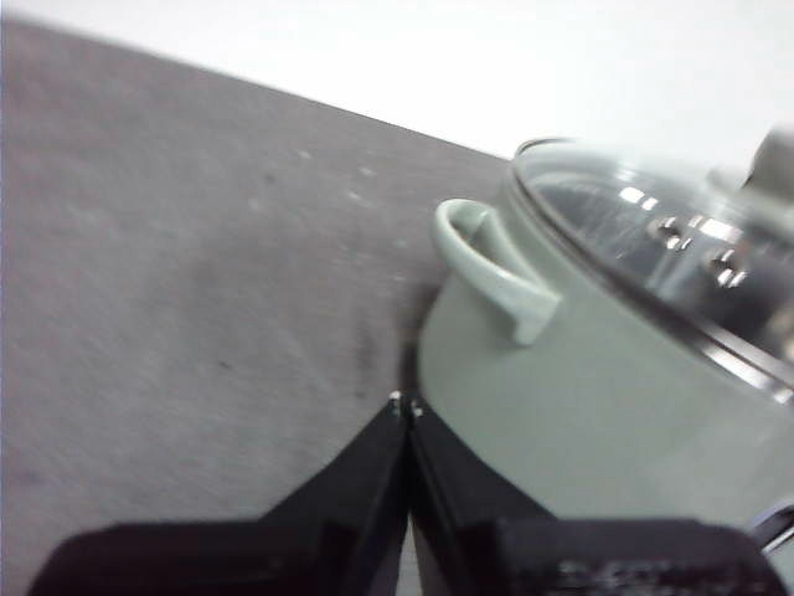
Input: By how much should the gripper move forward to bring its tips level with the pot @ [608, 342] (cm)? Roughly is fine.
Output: About 6 centimeters
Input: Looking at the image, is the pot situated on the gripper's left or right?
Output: Right
